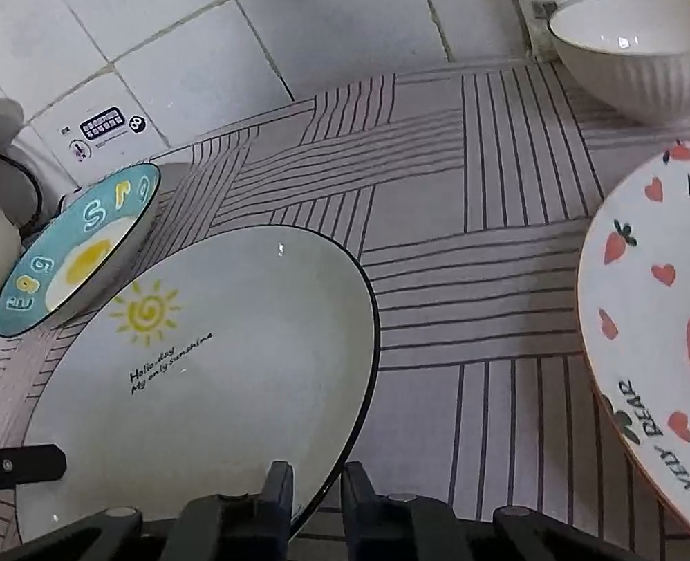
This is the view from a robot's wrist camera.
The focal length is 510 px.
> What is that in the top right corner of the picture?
It's a white bowl with a ribbed outside.
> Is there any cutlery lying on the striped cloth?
No, none in view.
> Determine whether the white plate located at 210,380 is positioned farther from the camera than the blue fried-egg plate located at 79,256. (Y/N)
N.
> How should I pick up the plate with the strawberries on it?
Grip it firmly by the rim and keep it level, since it could chip or break if dropped.
